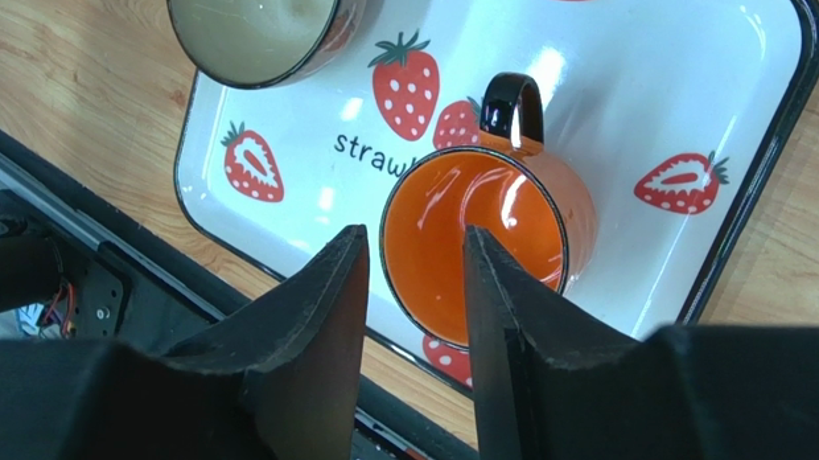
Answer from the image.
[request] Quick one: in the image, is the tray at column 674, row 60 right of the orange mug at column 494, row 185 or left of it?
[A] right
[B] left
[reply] A
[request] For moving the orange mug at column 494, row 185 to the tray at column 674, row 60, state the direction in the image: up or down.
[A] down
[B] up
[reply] B
